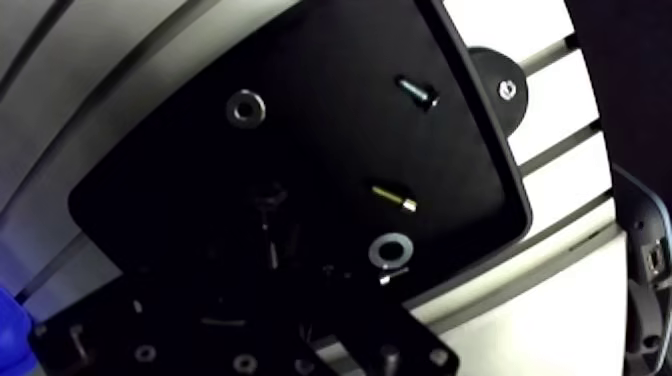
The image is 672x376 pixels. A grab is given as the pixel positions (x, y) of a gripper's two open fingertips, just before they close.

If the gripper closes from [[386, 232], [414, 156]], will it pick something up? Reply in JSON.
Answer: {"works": true}

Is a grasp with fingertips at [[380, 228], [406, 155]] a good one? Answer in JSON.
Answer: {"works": true}

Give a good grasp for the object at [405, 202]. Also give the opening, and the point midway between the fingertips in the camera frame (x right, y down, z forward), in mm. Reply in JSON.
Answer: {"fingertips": [[381, 217], [403, 168]], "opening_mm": 27, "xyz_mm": [28, -2, 178]}

